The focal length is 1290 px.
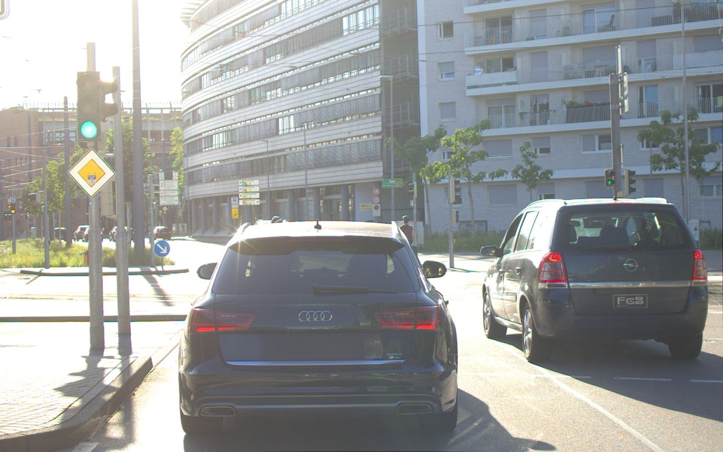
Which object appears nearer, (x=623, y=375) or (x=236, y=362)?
(x=236, y=362)

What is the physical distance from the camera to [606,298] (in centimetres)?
1171

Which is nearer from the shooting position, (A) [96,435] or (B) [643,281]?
(A) [96,435]

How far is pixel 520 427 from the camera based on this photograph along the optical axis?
9137 millimetres

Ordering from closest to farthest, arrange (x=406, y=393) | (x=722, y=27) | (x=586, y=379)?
(x=406, y=393) < (x=586, y=379) < (x=722, y=27)

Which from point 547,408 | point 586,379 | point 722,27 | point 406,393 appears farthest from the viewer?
point 722,27

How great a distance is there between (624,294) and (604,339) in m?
0.44

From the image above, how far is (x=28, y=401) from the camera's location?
32.1 ft

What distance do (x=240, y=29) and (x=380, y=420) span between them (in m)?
19.9

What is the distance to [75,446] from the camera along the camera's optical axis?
27.5ft

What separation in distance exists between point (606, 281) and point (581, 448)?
3.71 metres

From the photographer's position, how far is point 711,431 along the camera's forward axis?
885cm

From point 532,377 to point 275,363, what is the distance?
16.5ft

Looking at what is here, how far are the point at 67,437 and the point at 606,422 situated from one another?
3754mm

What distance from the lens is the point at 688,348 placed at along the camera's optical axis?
12529 millimetres

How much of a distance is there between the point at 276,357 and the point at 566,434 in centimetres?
256

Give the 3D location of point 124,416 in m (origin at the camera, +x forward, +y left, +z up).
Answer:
(9.77, 1.78, -1.46)

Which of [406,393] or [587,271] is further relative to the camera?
[587,271]

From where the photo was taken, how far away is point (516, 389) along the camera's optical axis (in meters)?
10.9

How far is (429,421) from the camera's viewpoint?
25.4 ft

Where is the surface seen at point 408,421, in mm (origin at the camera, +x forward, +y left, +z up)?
(7509, -289, -1156)

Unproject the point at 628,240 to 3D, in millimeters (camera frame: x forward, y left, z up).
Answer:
(11921, -2486, -172)

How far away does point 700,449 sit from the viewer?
822 cm
